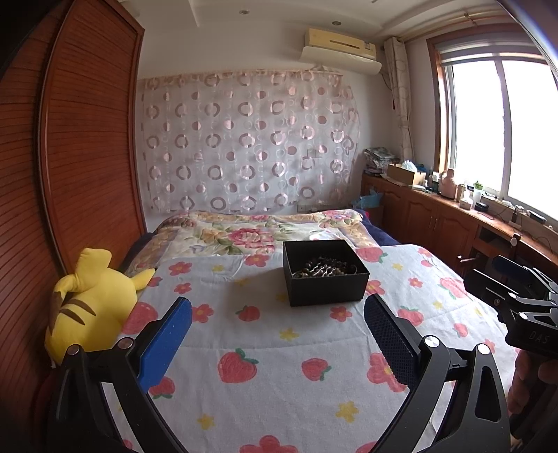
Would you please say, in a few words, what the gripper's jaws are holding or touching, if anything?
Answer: Nothing
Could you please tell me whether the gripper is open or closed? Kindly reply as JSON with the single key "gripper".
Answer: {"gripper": "open"}
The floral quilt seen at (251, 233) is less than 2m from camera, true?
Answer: Yes.
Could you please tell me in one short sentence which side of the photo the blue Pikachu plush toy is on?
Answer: The Pikachu plush toy is on the left side, but it is yellow rather than blue.
